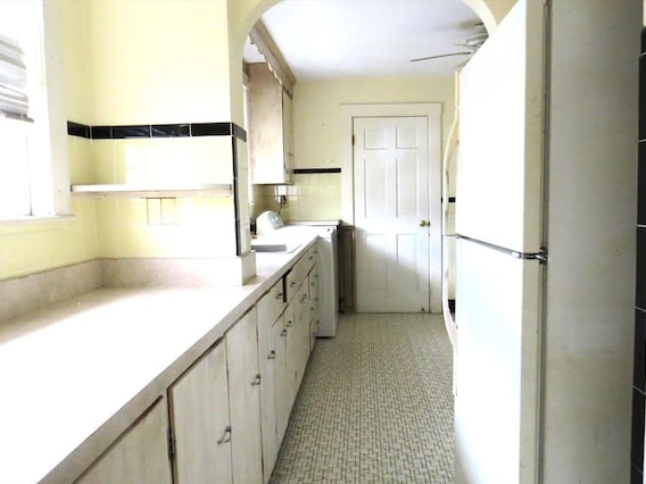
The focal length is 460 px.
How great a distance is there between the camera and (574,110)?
3.37 ft

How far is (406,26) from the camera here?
3.24 meters

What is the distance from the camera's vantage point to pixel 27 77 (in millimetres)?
1481

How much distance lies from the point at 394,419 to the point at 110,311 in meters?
1.66

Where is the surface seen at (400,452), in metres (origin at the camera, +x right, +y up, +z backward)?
(0.36, -0.98, -2.16)

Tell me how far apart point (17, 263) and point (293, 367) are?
1464 mm

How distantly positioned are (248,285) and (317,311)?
2092 mm

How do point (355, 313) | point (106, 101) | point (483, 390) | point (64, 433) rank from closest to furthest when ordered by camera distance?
point (64, 433) → point (483, 390) → point (106, 101) → point (355, 313)

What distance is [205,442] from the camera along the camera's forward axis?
108 centimetres

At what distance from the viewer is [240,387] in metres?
1.41

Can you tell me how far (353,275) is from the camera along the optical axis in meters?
4.70

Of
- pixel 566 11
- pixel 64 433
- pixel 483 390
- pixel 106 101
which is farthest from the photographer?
pixel 106 101

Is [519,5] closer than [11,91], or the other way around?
[519,5]

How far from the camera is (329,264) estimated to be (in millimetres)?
3821

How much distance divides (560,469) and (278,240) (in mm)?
2577

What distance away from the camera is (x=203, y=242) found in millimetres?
1855

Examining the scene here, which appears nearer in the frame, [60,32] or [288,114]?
[60,32]

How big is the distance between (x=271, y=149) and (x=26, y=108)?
8.53 ft

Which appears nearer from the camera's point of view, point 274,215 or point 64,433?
point 64,433

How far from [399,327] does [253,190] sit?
72.1 inches

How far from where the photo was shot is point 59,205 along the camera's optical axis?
1.57 m

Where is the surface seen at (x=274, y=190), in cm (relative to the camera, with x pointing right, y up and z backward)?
(-49, 53, -473)

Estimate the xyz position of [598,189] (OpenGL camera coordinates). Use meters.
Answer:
(0.61, 0.12, -1.03)
